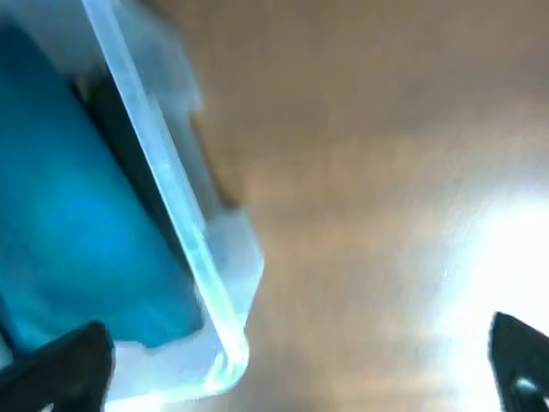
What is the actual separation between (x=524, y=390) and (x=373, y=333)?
28.3cm

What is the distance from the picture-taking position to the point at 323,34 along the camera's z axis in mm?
302

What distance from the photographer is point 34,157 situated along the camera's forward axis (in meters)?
0.24

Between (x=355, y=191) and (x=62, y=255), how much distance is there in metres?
0.23

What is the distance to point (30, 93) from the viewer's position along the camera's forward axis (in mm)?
231

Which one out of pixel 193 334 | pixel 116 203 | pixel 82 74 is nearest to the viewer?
pixel 116 203

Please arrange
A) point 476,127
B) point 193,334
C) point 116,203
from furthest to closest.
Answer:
point 476,127 → point 193,334 → point 116,203

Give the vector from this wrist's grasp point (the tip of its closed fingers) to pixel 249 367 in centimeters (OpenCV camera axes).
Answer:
(-2.8, 13.3, 29.0)

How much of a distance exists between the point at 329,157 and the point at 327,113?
0.04 m

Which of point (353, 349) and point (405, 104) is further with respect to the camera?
point (353, 349)

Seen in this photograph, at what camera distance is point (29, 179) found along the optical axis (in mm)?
244

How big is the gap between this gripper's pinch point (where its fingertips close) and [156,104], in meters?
0.16

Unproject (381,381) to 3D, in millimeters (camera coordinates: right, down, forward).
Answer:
(104, 171, 356)

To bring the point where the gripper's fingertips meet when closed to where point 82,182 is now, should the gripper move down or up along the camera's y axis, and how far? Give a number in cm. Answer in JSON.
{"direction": "up", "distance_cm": 4.9}

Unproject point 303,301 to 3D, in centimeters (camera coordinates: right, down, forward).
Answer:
(2.8, 9.2, 35.6)

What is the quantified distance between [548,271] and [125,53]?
35.5 cm

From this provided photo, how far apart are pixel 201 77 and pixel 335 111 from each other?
12.3 cm

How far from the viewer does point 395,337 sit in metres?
0.34

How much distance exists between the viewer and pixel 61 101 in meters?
0.23

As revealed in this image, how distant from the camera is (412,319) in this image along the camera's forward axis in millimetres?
337

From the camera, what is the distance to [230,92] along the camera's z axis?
12.96 inches

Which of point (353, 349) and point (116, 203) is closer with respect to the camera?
point (116, 203)

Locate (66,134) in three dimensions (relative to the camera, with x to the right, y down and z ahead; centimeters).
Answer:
(-12.9, -4.5, 23.4)

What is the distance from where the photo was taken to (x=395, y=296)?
1.102 feet

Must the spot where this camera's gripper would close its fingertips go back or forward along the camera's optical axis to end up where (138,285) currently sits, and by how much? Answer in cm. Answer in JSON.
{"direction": "forward", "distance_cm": 15.6}

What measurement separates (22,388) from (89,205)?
192 millimetres
